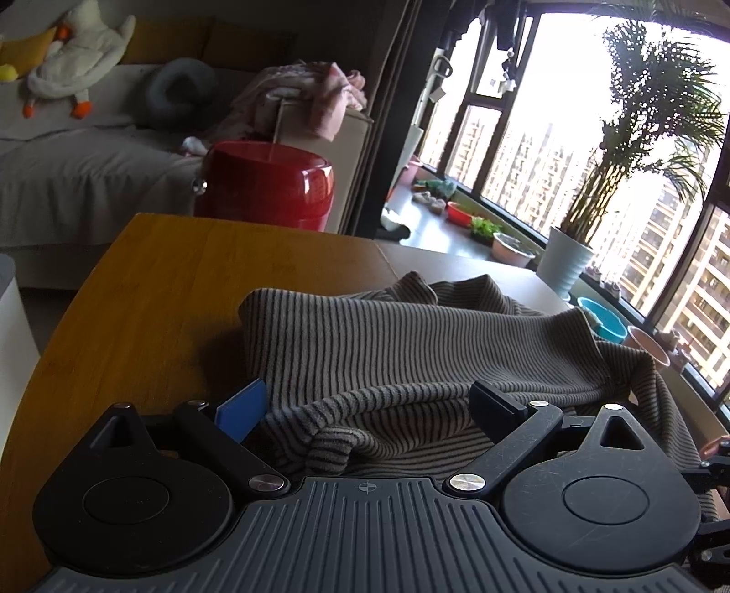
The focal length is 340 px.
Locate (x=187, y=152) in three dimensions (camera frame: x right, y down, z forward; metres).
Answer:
(-0.466, -0.390, 0.744)

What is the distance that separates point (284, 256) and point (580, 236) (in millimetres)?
1939

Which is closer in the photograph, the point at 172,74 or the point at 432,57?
the point at 172,74

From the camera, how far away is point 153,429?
79 millimetres

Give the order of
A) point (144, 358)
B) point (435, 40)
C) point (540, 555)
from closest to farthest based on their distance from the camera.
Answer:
point (540, 555), point (144, 358), point (435, 40)

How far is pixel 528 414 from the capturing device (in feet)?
0.31

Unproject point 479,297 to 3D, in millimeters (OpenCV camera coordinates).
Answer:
(97, -3, 281)

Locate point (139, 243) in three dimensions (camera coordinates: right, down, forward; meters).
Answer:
(-0.197, -0.050, 0.247)

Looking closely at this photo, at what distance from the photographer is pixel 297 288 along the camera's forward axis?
263mm

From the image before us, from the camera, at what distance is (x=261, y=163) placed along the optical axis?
0.48 metres

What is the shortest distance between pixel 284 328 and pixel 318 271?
0.407 feet

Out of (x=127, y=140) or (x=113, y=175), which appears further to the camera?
(x=127, y=140)

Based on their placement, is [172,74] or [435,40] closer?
[172,74]

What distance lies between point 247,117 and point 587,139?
7.613 feet

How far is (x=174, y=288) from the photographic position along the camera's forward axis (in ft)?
0.71

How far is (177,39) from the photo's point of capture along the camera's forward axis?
3.125 ft

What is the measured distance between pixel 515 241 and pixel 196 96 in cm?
221.5

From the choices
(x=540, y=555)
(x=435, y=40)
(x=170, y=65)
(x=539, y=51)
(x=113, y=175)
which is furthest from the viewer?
(x=539, y=51)

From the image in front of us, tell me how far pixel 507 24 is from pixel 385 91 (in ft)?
6.75

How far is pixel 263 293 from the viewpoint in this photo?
0.19 m

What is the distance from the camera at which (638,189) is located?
152.3 centimetres

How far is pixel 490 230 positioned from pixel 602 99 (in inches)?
54.92

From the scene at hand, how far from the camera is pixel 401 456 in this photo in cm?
15.1
